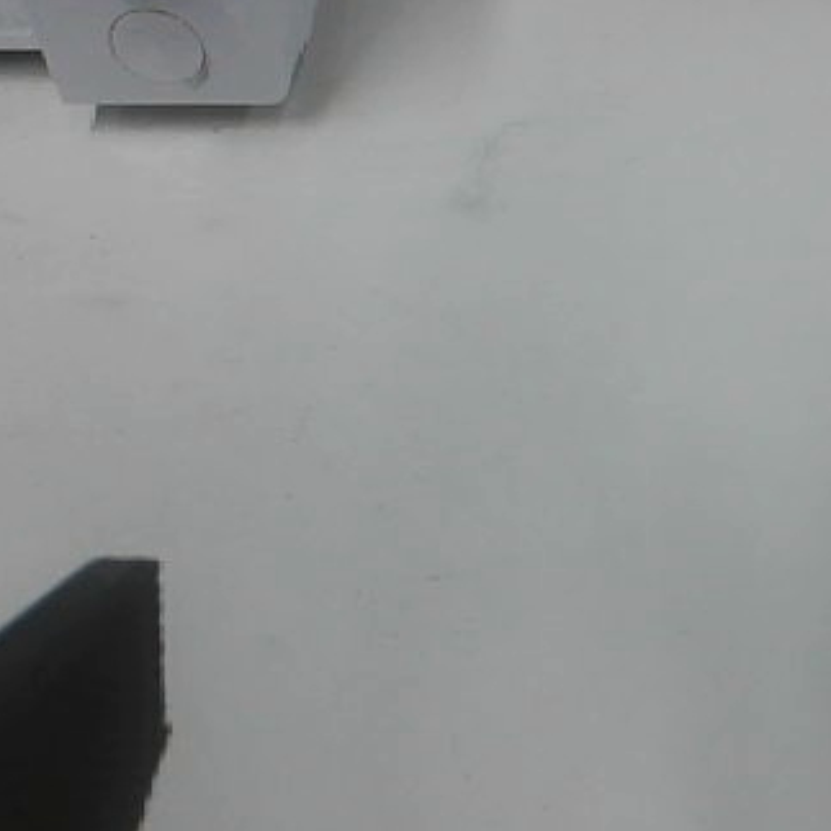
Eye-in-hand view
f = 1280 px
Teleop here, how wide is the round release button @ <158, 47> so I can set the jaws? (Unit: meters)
0.036 m

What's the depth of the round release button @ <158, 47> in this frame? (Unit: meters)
0.501 m

